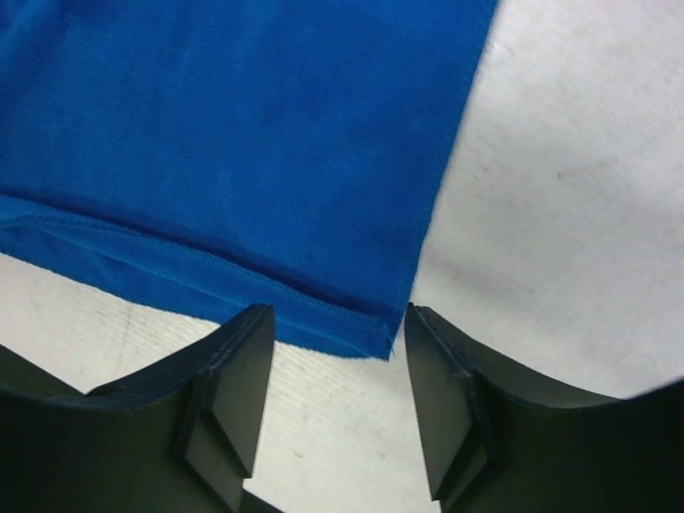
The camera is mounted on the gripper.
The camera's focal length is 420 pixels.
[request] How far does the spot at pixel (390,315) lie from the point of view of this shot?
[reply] About 23.0 centimeters
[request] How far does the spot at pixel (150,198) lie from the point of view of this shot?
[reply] About 23.6 centimeters
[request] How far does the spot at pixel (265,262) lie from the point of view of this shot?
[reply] About 23.4 centimeters
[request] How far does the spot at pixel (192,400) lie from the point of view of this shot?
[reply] About 7.1 centimeters
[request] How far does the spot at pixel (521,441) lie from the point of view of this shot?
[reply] About 5.6 centimeters
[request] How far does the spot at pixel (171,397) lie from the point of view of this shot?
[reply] About 6.6 centimeters
